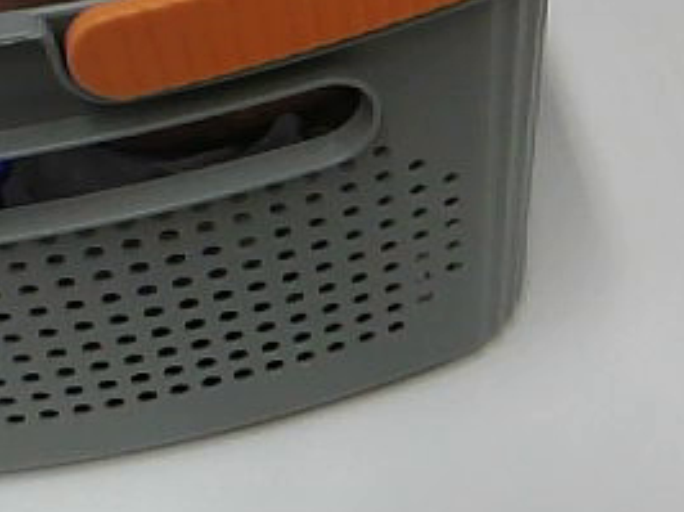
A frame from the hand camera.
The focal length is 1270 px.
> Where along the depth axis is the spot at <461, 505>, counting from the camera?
The z-distance from the camera to the spot at <461, 505> is 408 mm.
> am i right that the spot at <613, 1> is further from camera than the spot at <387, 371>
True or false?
True.
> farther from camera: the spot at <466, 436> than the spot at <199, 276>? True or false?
True.
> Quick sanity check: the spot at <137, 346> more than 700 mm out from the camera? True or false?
False.
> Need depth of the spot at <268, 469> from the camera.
In camera coordinates, the spot at <268, 469> has a depth of 424 mm.
